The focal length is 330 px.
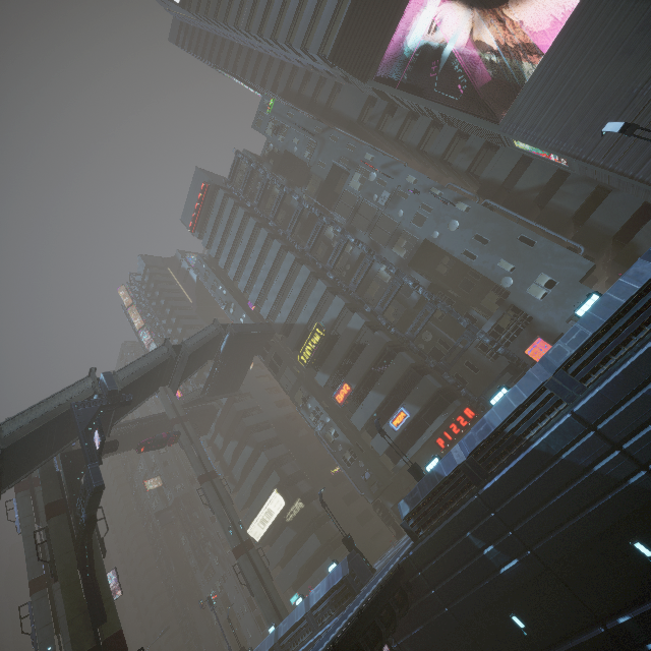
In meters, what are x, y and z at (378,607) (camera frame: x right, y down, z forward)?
(2.68, 14.19, 16.36)

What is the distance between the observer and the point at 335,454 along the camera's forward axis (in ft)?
118

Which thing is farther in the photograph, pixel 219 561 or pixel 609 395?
pixel 219 561

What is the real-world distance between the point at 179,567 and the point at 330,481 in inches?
1793

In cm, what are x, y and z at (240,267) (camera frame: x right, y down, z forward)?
(-1170, -806, 4484)

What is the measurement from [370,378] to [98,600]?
24041 millimetres

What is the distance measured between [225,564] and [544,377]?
64.0 m

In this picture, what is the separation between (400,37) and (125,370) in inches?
2238

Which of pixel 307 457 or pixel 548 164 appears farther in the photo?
pixel 307 457

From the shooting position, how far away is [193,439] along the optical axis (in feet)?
140

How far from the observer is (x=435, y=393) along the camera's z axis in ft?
89.4

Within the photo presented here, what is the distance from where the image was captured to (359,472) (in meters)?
34.0

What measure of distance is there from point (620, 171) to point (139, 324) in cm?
7417

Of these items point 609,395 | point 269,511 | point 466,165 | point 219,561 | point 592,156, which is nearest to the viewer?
point 609,395

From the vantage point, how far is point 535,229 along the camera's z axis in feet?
108

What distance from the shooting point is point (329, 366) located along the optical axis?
34.4 metres

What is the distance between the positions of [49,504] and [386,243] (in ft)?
110

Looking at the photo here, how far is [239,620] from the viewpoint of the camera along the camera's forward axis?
2144 inches

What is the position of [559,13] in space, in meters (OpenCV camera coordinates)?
(17.66, -23.48, 24.52)

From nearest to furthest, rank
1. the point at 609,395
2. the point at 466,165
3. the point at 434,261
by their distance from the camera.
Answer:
the point at 609,395
the point at 466,165
the point at 434,261

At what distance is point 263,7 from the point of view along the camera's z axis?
124ft

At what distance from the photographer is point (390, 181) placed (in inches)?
1284

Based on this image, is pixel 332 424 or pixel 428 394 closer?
pixel 428 394
